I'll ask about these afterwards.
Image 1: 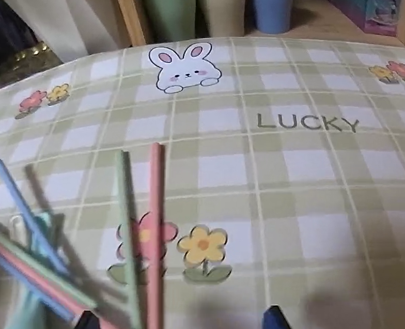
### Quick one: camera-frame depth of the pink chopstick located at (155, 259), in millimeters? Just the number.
189

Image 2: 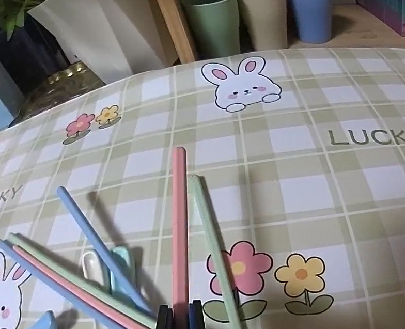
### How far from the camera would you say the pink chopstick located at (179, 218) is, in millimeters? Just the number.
152

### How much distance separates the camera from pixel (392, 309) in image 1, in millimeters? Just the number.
148

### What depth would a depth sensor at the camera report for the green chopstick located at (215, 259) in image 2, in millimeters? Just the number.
194

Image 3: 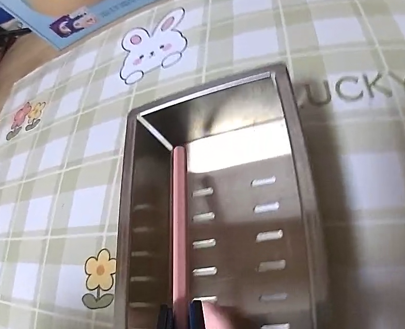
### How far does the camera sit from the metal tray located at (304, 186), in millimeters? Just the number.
126

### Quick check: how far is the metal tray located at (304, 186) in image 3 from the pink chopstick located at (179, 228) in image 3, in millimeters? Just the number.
82

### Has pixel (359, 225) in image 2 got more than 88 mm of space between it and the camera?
Yes

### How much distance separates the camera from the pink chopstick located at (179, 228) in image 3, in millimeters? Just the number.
181

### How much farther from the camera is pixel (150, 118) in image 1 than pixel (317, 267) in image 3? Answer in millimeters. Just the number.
187

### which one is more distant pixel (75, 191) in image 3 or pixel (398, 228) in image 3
pixel (75, 191) in image 3

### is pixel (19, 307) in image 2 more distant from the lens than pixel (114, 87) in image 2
No

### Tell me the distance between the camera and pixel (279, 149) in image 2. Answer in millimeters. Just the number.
258

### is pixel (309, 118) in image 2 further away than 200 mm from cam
Yes

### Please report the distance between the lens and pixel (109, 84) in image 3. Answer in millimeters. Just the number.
293

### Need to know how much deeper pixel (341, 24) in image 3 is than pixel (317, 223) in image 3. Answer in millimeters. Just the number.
95

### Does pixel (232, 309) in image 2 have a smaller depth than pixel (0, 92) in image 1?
Yes

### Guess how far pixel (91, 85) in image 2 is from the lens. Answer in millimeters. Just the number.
530

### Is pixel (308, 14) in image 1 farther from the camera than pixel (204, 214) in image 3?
Yes

